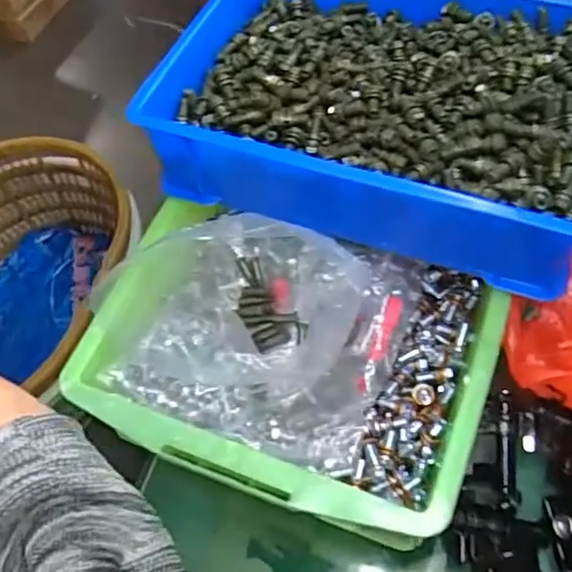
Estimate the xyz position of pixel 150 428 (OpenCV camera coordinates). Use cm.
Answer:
(-9.3, 9.7, 41.4)

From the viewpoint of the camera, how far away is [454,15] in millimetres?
488

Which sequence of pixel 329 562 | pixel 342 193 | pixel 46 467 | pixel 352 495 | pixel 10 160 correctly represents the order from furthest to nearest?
pixel 10 160
pixel 329 562
pixel 342 193
pixel 352 495
pixel 46 467

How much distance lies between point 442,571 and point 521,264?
0.245 meters

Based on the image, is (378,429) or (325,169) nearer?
(325,169)

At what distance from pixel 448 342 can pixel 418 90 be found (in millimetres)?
208

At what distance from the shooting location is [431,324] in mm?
494

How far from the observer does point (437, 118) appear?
42.8 cm

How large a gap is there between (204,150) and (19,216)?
1.069 m

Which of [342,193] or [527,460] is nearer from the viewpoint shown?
[342,193]

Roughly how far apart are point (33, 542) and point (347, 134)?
1.113 ft

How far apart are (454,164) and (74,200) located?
115.6cm

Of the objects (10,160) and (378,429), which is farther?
(10,160)

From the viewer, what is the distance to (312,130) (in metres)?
0.455

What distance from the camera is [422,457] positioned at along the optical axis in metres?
0.447

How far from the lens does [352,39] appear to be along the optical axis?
19.85 inches

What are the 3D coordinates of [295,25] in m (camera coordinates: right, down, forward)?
(0.009, -0.233, 0.509)

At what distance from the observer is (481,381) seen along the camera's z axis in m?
0.403

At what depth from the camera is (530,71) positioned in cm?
43.6

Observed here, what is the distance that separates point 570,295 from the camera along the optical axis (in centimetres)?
52.6

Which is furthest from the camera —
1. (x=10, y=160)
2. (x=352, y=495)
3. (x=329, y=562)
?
(x=10, y=160)

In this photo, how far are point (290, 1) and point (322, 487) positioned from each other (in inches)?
16.70

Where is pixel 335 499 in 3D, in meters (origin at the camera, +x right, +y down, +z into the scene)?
(0.032, 0.136, 0.381)
